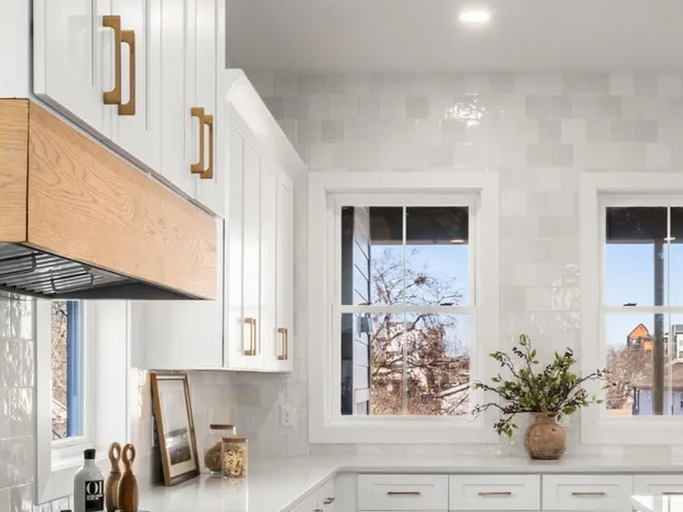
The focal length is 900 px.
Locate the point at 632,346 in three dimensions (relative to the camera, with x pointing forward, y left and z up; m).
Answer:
(4.60, -1.55, -0.48)

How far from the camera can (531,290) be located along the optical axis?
181 inches

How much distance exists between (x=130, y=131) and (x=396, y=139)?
121 inches

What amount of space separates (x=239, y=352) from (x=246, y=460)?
26.3 inches

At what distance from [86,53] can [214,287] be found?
0.99m

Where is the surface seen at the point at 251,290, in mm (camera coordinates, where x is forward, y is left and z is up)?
(3740, 355, -148)

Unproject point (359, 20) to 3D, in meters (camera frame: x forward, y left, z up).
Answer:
(4.13, -0.10, 1.03)

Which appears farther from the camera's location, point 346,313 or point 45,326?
point 346,313

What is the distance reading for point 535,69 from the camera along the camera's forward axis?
4673mm

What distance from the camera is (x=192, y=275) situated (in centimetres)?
230

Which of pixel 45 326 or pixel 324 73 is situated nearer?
pixel 45 326

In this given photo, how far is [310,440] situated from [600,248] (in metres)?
1.84

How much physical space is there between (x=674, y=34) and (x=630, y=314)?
4.62ft

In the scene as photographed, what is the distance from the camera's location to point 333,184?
15.7 feet

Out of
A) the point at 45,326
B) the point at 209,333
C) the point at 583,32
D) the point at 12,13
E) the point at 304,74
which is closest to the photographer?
the point at 12,13

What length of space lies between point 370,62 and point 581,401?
79.0 inches

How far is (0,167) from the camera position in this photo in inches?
54.9

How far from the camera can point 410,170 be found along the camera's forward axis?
477cm

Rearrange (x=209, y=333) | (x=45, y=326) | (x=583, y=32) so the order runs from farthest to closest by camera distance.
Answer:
(x=583, y=32) > (x=209, y=333) > (x=45, y=326)

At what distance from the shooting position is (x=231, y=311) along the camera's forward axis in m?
3.41

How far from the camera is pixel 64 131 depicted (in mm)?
1533

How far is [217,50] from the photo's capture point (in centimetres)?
250
